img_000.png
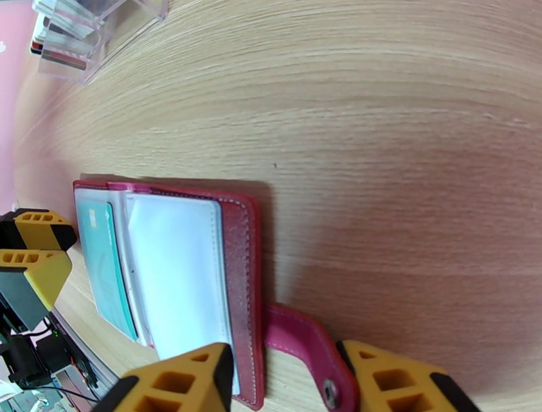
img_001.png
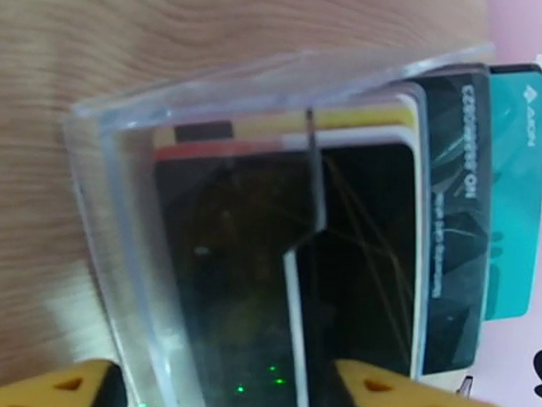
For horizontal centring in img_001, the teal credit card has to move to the left.
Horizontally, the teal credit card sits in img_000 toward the left.
